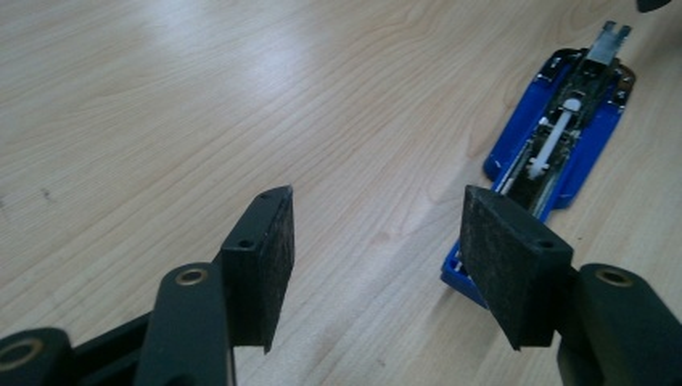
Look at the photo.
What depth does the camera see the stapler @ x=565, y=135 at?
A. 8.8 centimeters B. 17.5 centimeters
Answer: B
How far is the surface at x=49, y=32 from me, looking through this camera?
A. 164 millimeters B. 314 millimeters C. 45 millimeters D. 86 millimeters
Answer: B
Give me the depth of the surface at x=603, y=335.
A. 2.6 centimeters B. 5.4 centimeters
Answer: B
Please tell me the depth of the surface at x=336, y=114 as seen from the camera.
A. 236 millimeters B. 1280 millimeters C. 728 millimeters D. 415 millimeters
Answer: A
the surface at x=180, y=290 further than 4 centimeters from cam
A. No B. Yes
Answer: B
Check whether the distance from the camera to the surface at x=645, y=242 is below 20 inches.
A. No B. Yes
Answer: B
